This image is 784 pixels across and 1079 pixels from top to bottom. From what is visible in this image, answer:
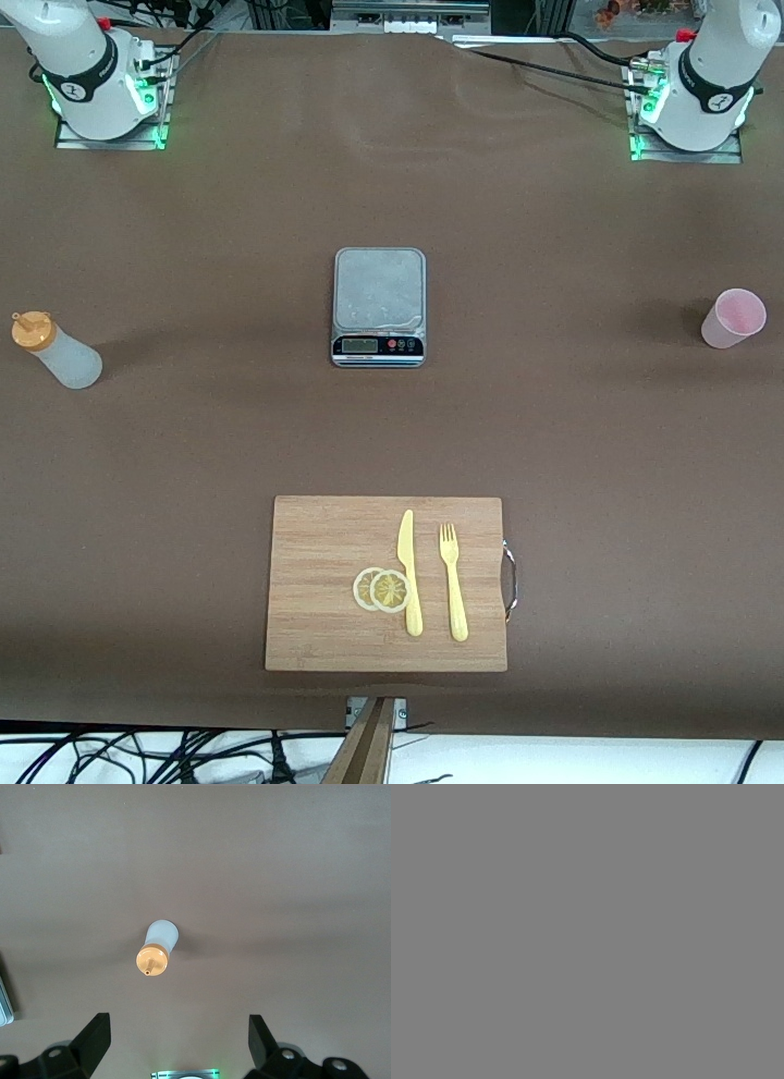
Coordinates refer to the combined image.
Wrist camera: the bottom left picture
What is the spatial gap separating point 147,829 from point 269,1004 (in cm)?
50.8

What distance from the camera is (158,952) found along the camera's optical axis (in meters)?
0.392

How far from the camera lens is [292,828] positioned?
0.485 meters

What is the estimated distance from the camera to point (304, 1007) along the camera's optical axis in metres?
0.613

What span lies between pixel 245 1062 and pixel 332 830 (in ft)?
2.058

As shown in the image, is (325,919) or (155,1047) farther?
(155,1047)

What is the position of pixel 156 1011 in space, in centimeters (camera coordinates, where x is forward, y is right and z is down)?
(61.1, -10.6, 20.1)

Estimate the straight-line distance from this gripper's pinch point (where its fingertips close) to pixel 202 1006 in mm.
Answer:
463

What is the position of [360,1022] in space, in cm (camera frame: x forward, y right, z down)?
(63.0, 44.1, 24.0)

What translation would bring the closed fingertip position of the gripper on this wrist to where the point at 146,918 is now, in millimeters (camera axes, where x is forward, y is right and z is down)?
(374, -103, -93)

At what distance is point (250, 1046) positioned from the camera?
0.143 metres

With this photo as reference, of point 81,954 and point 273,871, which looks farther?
point 81,954

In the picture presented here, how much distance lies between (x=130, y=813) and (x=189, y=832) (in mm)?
124

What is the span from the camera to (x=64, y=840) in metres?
0.487

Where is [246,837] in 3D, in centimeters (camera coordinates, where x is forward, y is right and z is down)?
(48.9, 10.3, -20.0)

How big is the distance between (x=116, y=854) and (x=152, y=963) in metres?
0.257

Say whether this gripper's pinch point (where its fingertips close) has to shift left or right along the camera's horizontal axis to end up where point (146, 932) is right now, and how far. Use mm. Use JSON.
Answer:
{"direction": "left", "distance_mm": 106}

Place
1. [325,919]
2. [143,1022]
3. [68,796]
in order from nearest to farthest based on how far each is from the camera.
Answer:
[68,796]
[325,919]
[143,1022]

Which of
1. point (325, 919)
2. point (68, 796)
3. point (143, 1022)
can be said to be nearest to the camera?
point (68, 796)

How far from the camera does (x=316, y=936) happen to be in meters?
0.556

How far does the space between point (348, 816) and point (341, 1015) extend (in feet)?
1.592

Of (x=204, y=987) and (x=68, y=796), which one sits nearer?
(x=68, y=796)

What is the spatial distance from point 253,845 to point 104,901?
344mm

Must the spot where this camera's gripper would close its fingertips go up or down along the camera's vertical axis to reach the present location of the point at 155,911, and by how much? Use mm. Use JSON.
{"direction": "up", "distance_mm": 109}

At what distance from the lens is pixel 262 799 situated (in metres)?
0.469

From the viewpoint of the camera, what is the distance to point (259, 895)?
52.5 cm

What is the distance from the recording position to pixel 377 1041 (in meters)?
0.648
